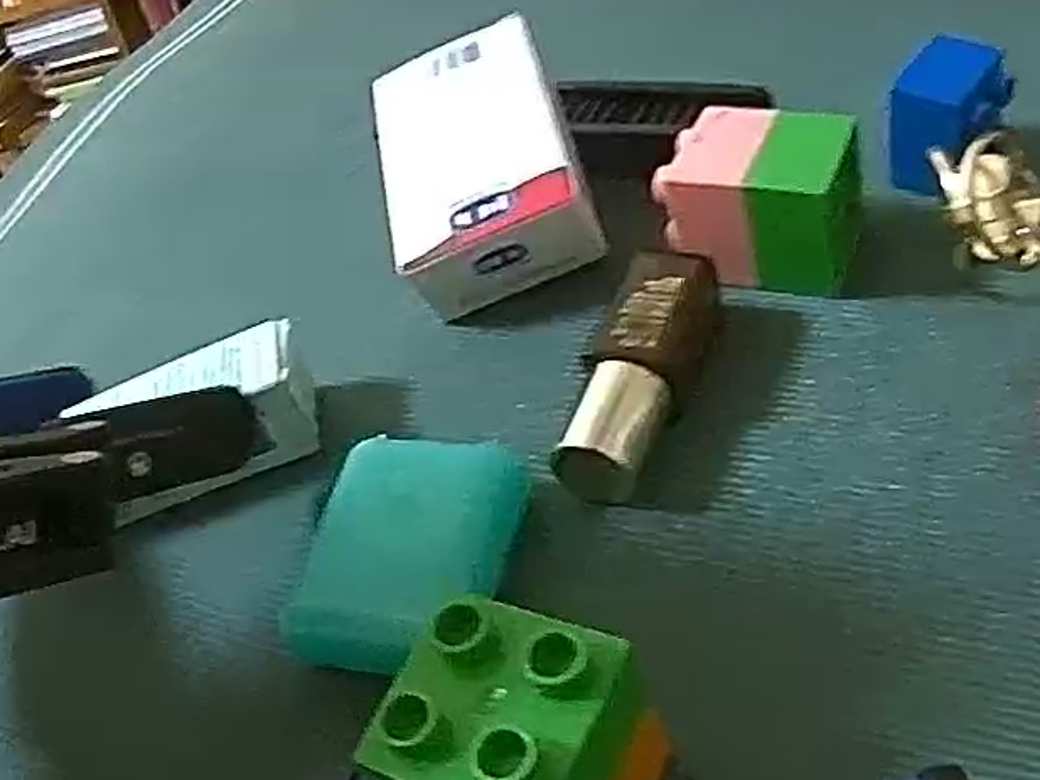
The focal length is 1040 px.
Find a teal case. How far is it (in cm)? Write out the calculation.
Position in the image: (413, 553)
Opposite edges: (365, 674), (449, 441)
Apparent size = sqrt((449 - 365)^2 + (674 - 441)^2) = 248 px
True size: about 4.9 cm
Distance = focal length * true size / apparent size = 1040 * 4.9 / 248 = 20.5 cm
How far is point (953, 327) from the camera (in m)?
0.224
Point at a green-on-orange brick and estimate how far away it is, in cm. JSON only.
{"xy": [514, 738], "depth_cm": 13.7}
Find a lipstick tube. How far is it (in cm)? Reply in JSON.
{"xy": [641, 368], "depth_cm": 21.0}
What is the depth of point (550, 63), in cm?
34.1
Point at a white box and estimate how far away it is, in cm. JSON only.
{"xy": [489, 165], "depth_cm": 24.2}
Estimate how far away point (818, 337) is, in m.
0.230
